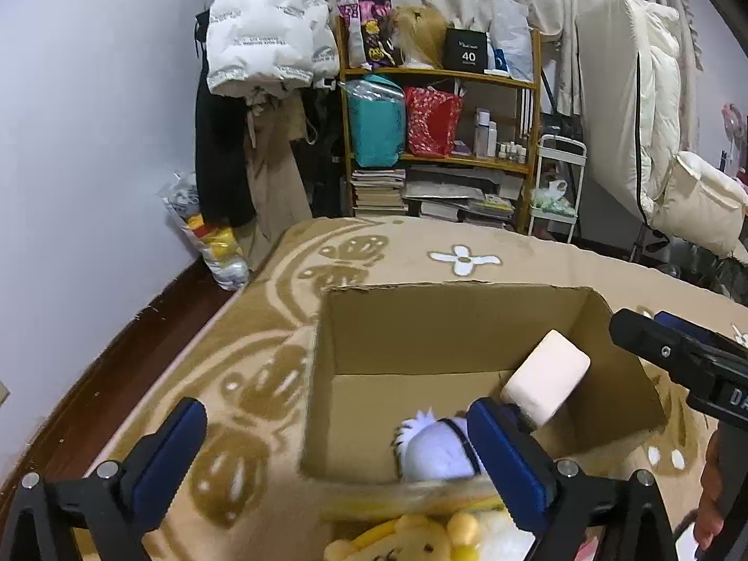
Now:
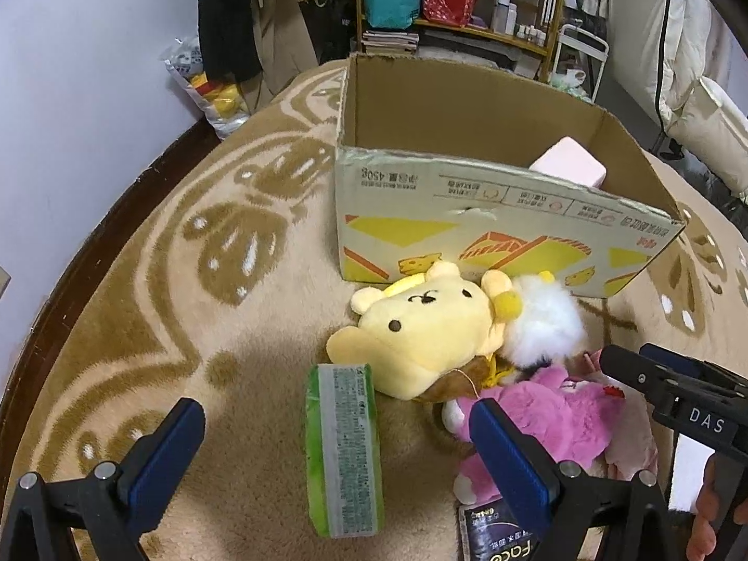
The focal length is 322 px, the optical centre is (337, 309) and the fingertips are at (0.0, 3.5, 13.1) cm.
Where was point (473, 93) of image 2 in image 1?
[449, 314]
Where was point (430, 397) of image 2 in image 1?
out of view
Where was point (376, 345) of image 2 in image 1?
out of view
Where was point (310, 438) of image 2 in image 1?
out of view
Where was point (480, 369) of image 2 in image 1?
out of view
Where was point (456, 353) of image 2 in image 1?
out of view
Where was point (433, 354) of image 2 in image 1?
out of view
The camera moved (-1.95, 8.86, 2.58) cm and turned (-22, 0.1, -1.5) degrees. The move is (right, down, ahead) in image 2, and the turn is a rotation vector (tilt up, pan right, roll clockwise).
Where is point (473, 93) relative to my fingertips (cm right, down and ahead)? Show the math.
In image 1: (449, 314)
Lens distortion: too large to triangulate
Depth: about 20.0 cm
Right of the camera: about 11.0 cm
Down from the camera: about -17.5 cm
Offset = (right, down, depth) - fingertips = (11.0, -17.5, 20.0) - (0.0, 3.5, 13.1) = (11.0, -21.0, 6.9) cm
Between the fingers? no
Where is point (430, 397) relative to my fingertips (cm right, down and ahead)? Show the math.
In image 1: out of view, so can't triangulate
Depth: about 15.4 cm
Right of the camera: about 4.7 cm
Down from the camera: about 4.5 cm
Offset = (right, down, depth) - fingertips = (4.7, 4.5, 15.4) - (0.0, 3.5, 13.1) = (4.7, 1.0, 2.3) cm
Between the fingers? no
